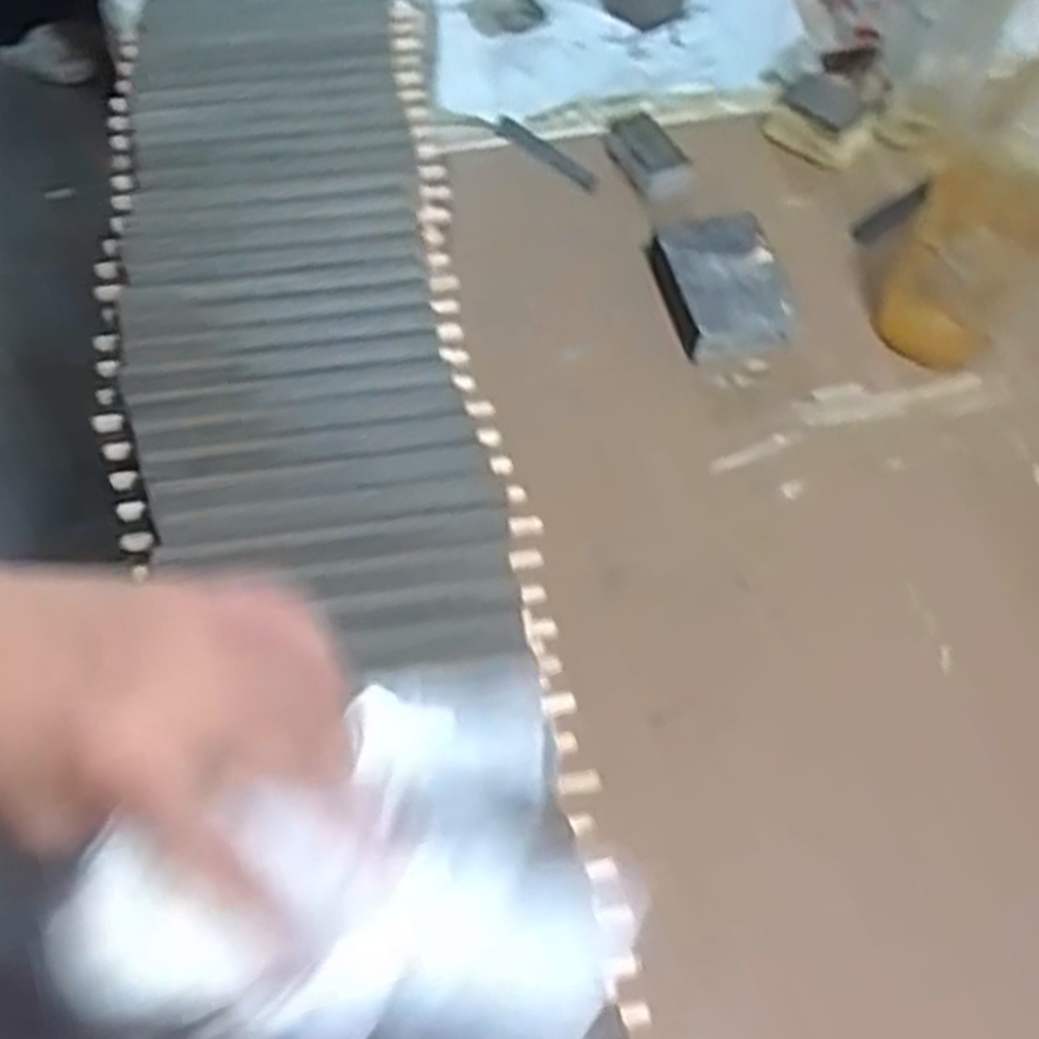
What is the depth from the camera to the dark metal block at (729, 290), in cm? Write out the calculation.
Edge pixels: (693, 216), (755, 364)
Actual span across the line of sight ≈ 9.9 cm
Apparent span = sqrt((755 - 693)^2 + (364 - 216)^2) = 160 px
Focal length ≈ 1090 px
Distance = focal length * actual span / apparent span = 1090 * 9.9 / 160 = 67.4 cm
